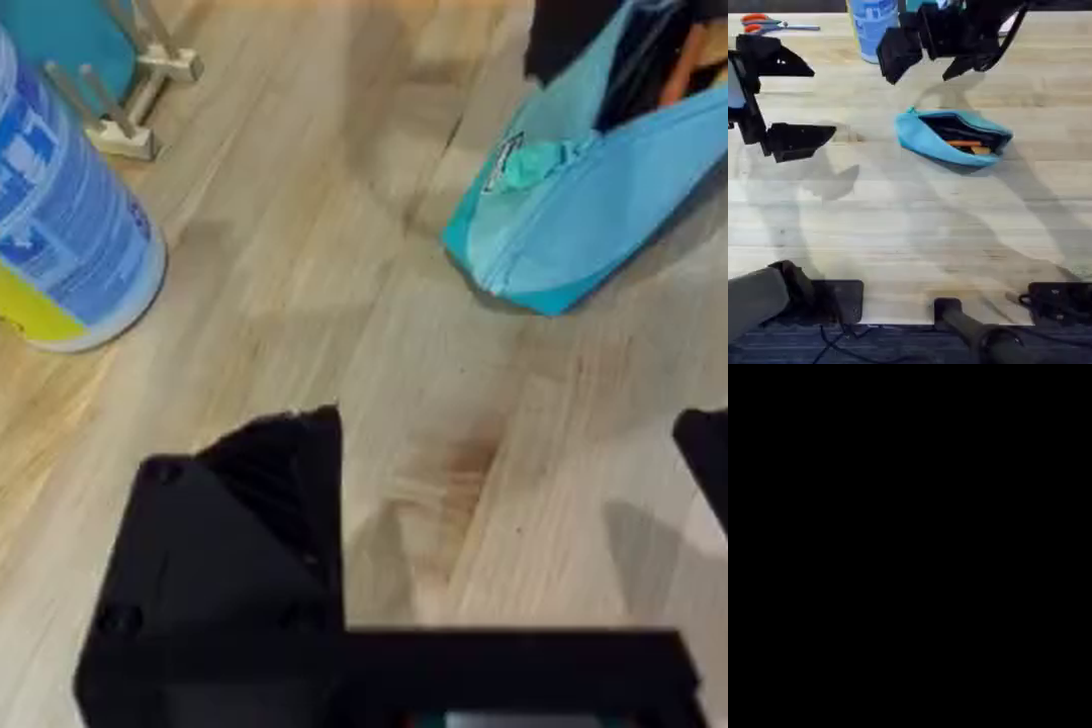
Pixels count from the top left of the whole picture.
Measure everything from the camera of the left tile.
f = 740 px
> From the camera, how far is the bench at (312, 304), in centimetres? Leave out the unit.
42.2
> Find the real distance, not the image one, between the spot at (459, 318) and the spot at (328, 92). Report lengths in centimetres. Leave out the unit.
18.7
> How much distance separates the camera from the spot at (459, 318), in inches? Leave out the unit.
15.8
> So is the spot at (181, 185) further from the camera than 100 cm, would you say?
no
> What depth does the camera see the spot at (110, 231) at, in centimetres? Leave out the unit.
38.7
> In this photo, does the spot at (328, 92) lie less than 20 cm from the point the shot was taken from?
no
